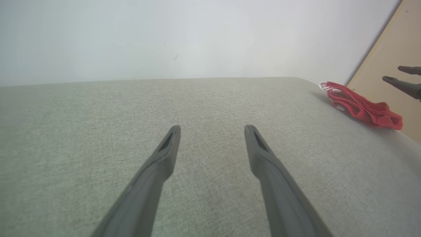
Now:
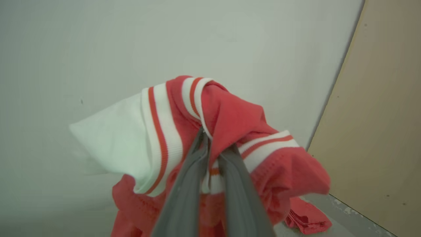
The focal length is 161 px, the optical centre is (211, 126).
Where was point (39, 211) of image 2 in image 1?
[45, 74]
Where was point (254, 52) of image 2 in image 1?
out of view
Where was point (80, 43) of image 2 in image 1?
out of view
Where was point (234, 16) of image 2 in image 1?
out of view
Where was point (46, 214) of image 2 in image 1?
[55, 81]
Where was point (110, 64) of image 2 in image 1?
out of view
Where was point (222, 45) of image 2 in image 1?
out of view
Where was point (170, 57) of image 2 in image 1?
out of view
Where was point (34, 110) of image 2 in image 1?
out of view
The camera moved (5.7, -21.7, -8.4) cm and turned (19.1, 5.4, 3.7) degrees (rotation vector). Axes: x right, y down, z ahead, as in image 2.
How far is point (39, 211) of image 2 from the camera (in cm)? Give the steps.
In image 1: (45, 74)
Lens distortion: too large to triangulate
Depth ≈ 41.5 cm
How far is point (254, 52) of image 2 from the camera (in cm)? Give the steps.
In image 1: out of view, so can't triangulate
Depth ≈ 58.0 cm
